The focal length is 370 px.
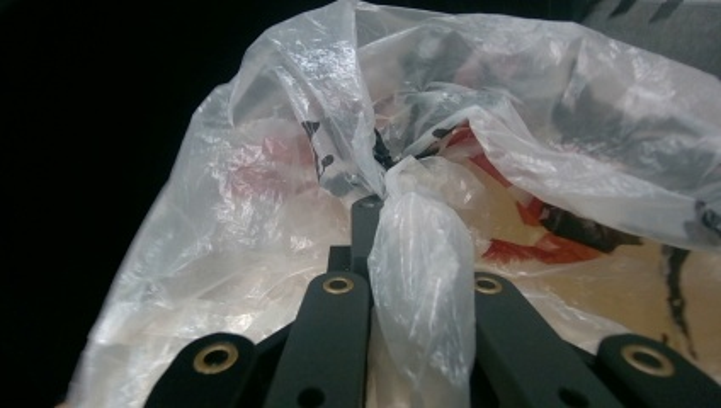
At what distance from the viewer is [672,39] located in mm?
1230

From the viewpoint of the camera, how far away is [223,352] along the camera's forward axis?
6.3 centimetres

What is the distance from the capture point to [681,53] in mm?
1189

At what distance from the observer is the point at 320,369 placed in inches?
2.20
